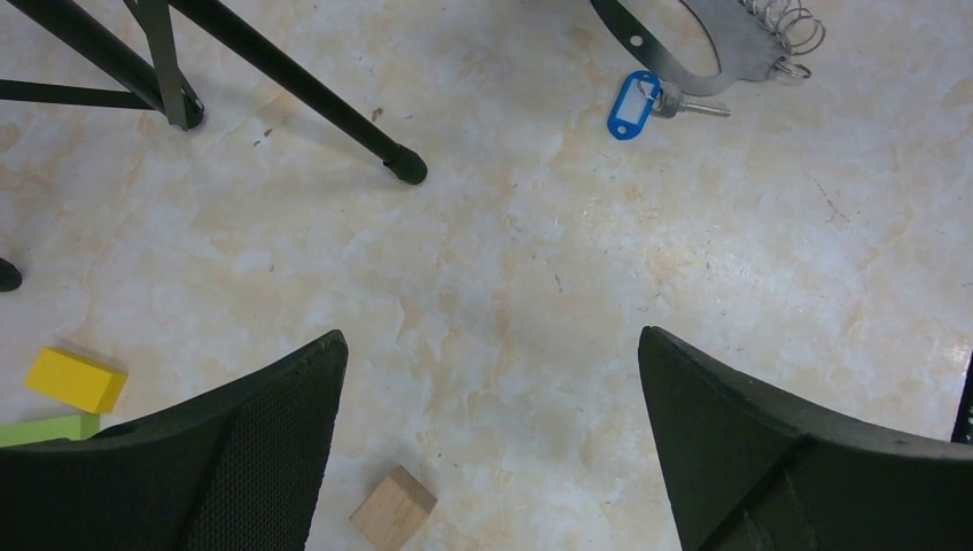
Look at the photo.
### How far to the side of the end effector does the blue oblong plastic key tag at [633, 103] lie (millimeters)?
88mm to the right

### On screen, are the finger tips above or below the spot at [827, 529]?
above

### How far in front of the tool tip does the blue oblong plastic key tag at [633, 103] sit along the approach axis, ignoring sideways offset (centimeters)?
approx. 20.5cm

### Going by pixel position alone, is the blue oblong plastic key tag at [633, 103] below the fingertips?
no

